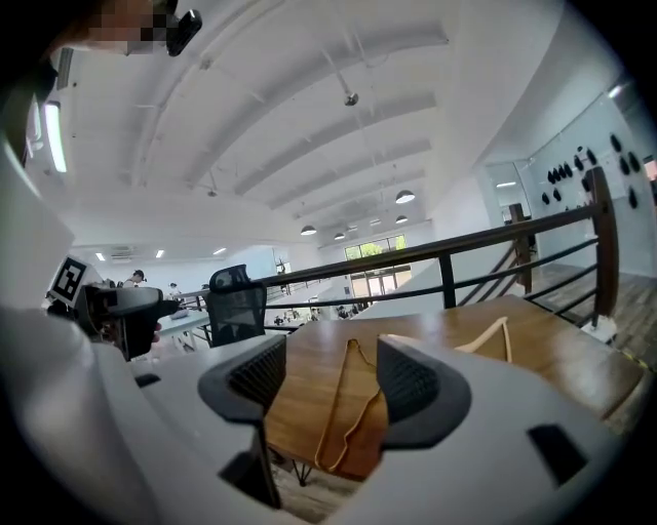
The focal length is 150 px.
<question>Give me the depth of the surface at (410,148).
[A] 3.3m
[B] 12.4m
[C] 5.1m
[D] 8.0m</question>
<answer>[A] 3.3m</answer>
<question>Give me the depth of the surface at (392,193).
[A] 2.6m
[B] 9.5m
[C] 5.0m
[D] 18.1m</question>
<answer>[C] 5.0m</answer>
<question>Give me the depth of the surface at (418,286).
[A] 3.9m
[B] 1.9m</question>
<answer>[B] 1.9m</answer>
